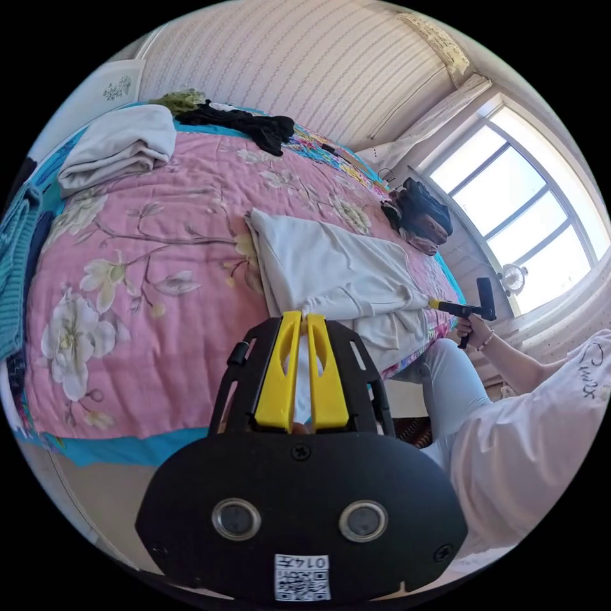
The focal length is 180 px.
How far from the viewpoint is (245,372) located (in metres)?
0.08

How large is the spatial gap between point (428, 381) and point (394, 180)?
234.6 centimetres

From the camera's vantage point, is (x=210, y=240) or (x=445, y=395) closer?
(x=210, y=240)

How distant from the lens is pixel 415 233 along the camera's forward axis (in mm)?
717

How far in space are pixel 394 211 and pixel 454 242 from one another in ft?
4.12

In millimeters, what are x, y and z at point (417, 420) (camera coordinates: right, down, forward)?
(380, 370, 477)

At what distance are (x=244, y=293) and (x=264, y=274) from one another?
4.1cm

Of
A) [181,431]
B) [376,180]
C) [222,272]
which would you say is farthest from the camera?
[376,180]

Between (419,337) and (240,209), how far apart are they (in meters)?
0.56

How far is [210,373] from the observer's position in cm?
17.9

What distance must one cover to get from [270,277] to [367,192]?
0.91 m

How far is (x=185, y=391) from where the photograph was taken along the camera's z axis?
6.26 inches

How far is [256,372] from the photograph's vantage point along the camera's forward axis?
0.08m

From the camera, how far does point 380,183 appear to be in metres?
1.13

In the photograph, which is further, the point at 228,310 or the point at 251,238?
the point at 251,238

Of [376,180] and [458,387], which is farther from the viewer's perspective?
[376,180]

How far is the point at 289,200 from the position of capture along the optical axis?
1.343 feet

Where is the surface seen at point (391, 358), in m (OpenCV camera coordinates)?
(0.179, 0.097, 0.347)

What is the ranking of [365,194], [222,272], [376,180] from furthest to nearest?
1. [376,180]
2. [365,194]
3. [222,272]

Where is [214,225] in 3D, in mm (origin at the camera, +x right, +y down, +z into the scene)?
(-148, -139, 248)

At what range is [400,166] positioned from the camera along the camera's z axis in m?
1.60

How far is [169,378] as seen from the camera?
0.501ft

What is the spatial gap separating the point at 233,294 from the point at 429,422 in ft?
2.15
